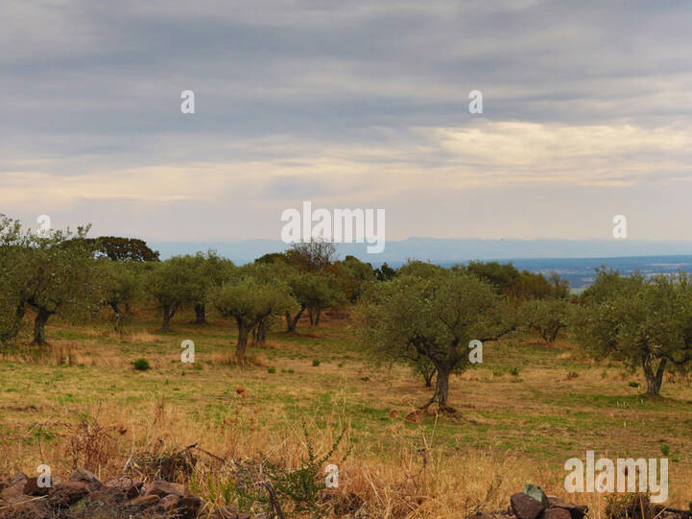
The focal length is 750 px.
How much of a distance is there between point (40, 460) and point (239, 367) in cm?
3477

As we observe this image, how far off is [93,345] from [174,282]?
61.6 ft

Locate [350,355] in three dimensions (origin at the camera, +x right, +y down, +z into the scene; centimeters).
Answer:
(35, 769, 5973)

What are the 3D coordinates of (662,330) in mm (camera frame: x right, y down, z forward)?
(15106, 3414, 36065)

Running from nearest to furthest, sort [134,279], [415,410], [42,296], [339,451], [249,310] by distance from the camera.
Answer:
[339,451]
[42,296]
[415,410]
[249,310]
[134,279]

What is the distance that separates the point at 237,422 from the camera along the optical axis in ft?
44.4

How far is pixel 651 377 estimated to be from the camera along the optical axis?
135 feet

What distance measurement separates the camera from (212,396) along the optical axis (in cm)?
3252

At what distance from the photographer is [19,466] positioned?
10833mm

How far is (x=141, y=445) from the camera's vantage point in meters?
11.9

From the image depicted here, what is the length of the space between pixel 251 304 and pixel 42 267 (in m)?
29.3

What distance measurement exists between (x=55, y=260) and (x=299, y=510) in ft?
74.7

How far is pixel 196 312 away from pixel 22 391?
1829 inches

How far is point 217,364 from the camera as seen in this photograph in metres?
46.4

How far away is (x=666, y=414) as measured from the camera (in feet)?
119

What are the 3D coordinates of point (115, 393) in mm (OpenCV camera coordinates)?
(-9333, 5448, 30089)

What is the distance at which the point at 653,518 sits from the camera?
744 cm

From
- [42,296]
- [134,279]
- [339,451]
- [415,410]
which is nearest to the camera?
[339,451]

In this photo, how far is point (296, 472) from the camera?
8.69 meters

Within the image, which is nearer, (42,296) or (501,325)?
(42,296)

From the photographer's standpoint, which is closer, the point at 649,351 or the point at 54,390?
the point at 54,390

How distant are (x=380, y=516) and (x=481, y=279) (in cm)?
3105
